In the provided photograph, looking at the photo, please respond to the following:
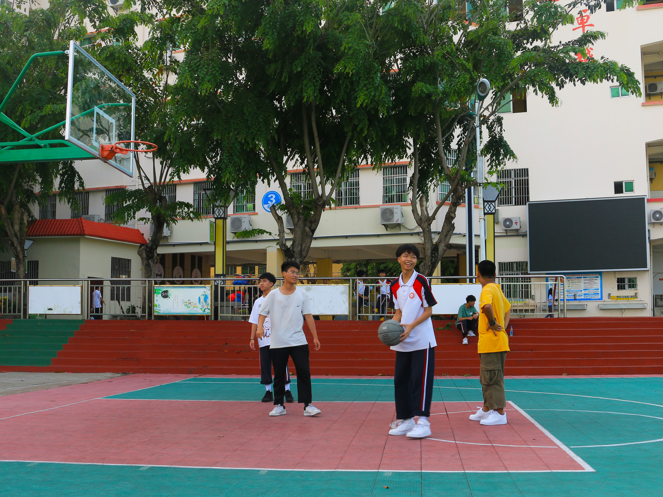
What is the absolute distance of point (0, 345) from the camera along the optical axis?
16147 mm

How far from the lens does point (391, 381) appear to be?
12.5m

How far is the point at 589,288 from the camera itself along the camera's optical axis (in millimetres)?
23659

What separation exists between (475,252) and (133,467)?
22082 mm

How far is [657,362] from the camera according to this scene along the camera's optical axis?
14.1 meters

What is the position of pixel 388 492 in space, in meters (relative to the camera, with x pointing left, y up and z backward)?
(-0.39, -1.69, -4.40)

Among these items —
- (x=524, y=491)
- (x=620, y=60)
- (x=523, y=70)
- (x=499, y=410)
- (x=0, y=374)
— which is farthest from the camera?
(x=620, y=60)

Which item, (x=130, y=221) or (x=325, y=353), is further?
(x=130, y=221)

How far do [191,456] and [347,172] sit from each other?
12436 millimetres

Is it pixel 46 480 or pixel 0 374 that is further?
pixel 0 374

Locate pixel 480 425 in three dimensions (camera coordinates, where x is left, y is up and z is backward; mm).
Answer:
(-1660, -1983, -7129)

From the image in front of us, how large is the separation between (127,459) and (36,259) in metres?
22.8

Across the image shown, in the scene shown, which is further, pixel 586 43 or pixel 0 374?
pixel 586 43

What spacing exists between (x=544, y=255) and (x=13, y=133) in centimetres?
1887

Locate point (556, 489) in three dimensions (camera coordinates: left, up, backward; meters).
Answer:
(-1.57, -1.68, -4.47)

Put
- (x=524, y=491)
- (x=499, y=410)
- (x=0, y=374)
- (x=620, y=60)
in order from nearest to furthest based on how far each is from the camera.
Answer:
(x=524, y=491), (x=499, y=410), (x=0, y=374), (x=620, y=60)

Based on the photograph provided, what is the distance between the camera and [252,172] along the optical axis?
15753mm

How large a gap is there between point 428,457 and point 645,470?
1686 mm

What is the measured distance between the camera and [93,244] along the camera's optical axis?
1019 inches

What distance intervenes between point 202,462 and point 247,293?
1149cm

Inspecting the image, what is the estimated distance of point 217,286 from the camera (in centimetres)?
1681

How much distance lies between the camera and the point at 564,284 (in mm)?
16390

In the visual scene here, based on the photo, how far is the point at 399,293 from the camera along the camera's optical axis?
6544 mm
